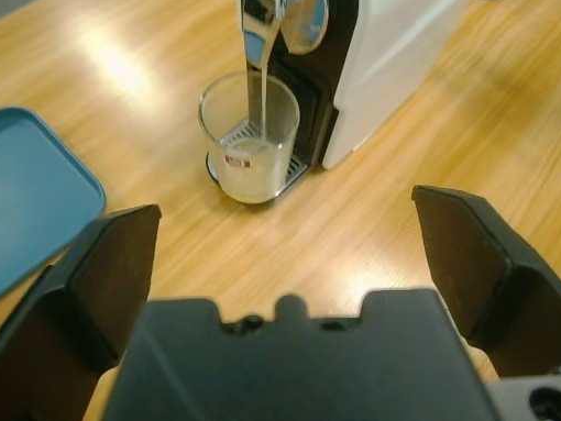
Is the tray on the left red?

No, it's blue.

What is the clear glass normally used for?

It is used for holding drinks.

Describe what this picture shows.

A dark gripper is over a wooden table where a white and black machine pours liquid into a clear glass, with a blue tray off to the left.

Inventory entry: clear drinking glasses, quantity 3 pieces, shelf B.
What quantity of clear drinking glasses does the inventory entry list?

3 pieces

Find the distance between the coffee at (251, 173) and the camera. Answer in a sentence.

The camera is separated from the coffee at (251, 173) by 254 mm.

